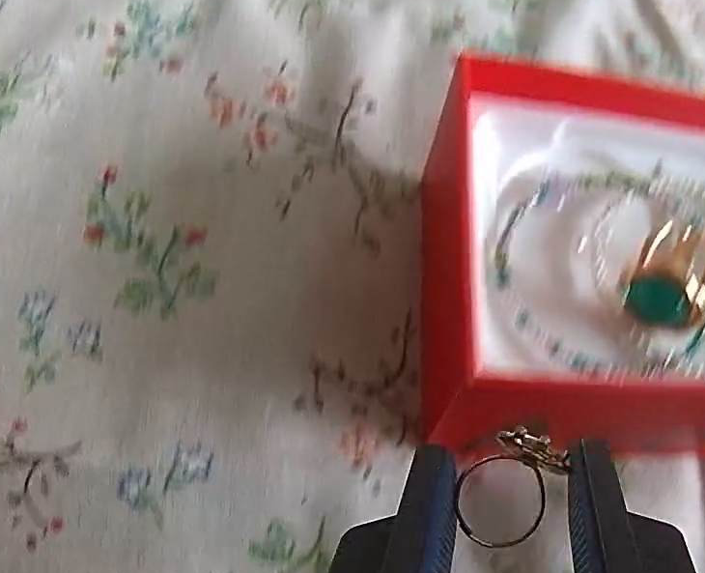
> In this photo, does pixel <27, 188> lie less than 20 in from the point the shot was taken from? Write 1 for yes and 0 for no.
1
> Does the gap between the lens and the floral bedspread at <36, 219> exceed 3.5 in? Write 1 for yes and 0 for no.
1
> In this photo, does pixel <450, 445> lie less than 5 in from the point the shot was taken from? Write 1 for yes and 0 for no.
0
